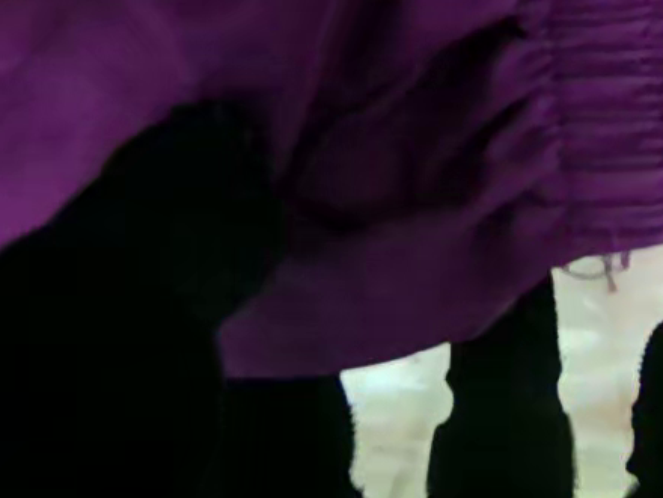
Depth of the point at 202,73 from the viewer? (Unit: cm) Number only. 13.2
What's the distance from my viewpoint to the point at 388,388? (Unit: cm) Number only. 29.6
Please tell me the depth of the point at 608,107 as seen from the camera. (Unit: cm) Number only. 12.3
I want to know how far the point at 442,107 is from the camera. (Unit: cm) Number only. 12.8
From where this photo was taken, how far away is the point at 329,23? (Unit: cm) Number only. 12.2
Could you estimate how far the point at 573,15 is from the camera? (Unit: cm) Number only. 11.5
